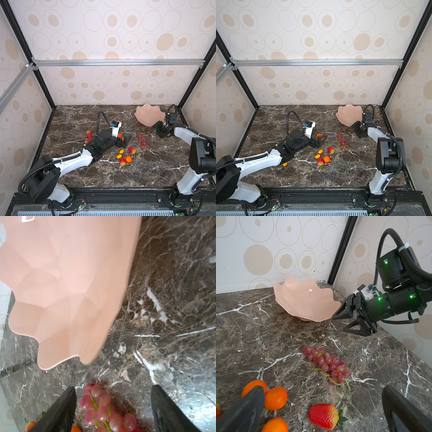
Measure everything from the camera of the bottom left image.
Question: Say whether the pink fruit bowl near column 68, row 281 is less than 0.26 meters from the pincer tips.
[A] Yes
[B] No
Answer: [A]

